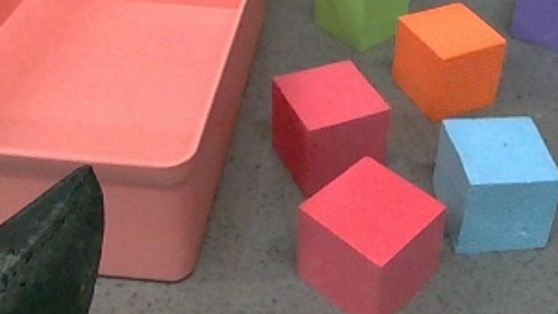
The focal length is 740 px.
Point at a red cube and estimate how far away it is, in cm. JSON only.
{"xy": [368, 229], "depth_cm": 39.4}
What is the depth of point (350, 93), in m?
0.49
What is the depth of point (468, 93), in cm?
56.7
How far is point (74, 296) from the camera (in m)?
0.09
